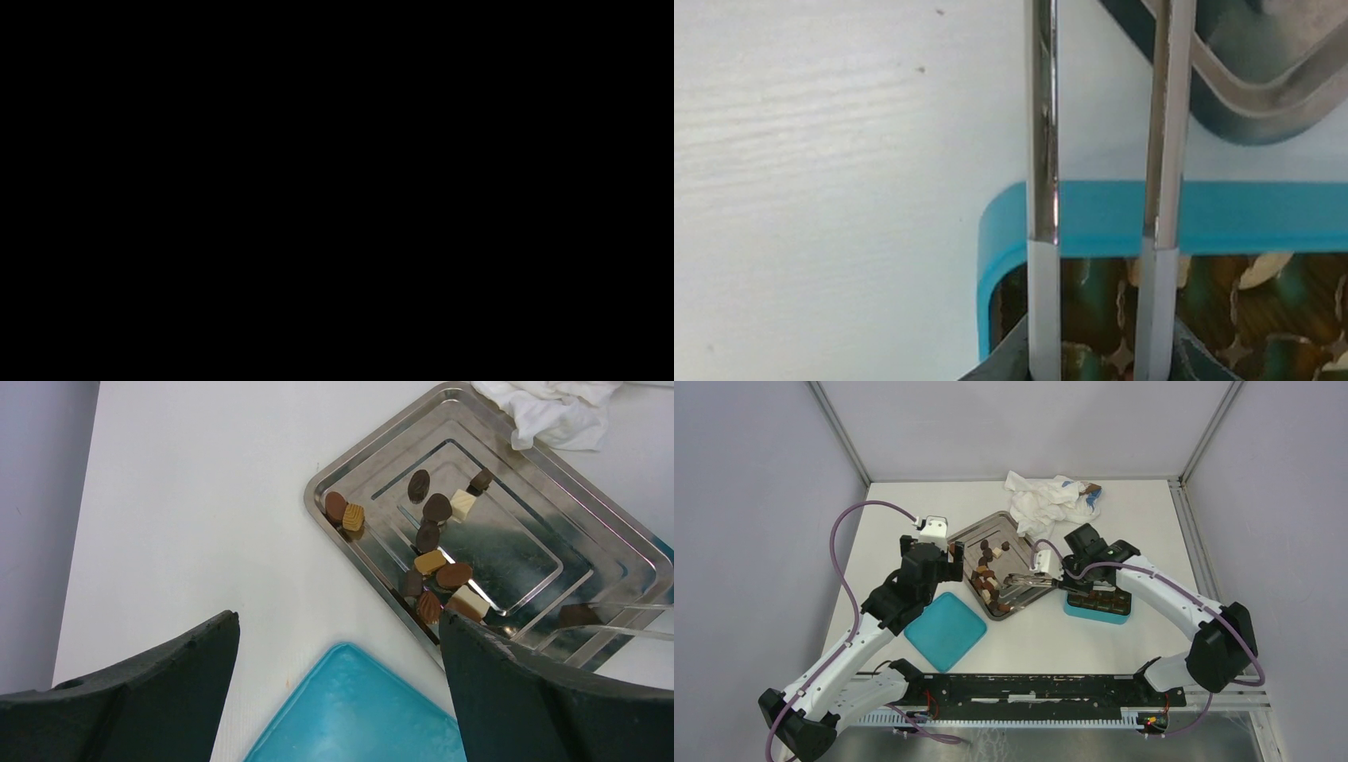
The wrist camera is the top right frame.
### Camera distance of the teal box at pixel (1222, 210)? Tell me briefly.
Close to 8.6 inches.

### Distance of the surface at (900, 333) from the lens? Answer in a sentence.
The surface at (900, 333) sits about 10.5 inches away.

### Tell me how far into the scene the surface at (1299, 337) sits, measured from the camera. Tell me briefly.
Approximately 9.0 inches.

### Could you tell me how far apart the teal box at pixel (1222, 210) and the surface at (791, 12) really are? Tell me briefly.
Straight line: 6.3 inches.

### Tell me the distance from the viewpoint to the surface at (791, 12). Tell me briefly.
Roughly 8.7 inches.

